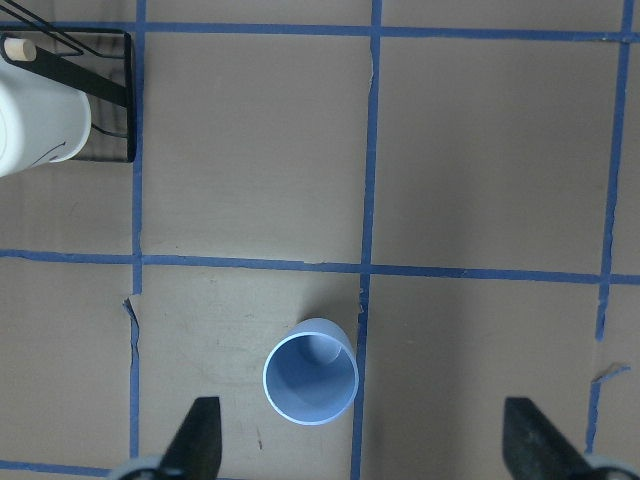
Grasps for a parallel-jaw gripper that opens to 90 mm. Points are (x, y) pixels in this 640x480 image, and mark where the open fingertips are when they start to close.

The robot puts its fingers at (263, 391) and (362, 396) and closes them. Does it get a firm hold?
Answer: Yes

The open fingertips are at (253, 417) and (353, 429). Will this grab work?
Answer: No

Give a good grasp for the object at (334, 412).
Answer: [[263, 355], [363, 378]]

